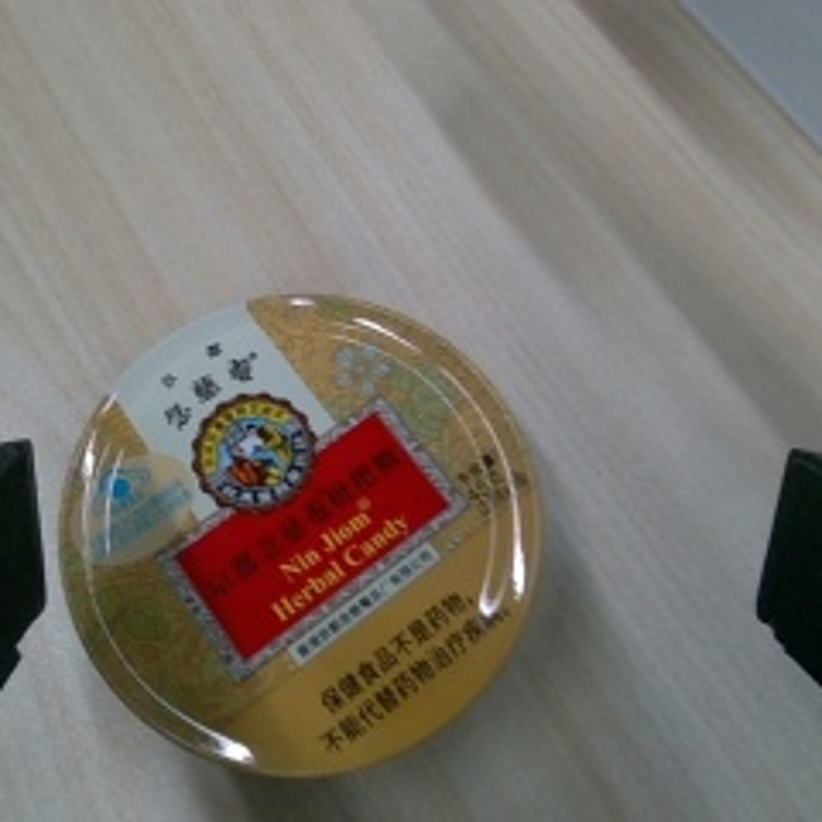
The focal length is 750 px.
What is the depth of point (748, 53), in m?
0.156
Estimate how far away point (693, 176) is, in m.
0.148
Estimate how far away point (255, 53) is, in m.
0.160
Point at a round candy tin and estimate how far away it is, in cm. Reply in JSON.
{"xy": [303, 488], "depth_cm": 10.8}
